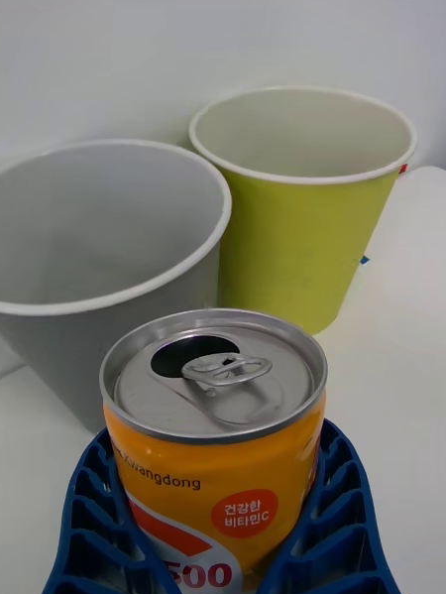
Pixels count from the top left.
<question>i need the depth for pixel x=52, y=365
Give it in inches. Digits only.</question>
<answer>10.8</answer>
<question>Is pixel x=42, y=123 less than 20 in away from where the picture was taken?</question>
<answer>yes</answer>
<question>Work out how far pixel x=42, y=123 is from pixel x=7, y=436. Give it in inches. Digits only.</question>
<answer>12.2</answer>
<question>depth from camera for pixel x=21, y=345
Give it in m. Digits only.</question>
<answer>0.260</answer>
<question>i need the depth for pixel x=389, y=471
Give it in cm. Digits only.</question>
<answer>36.8</answer>
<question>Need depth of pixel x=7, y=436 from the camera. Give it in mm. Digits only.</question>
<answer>401</answer>
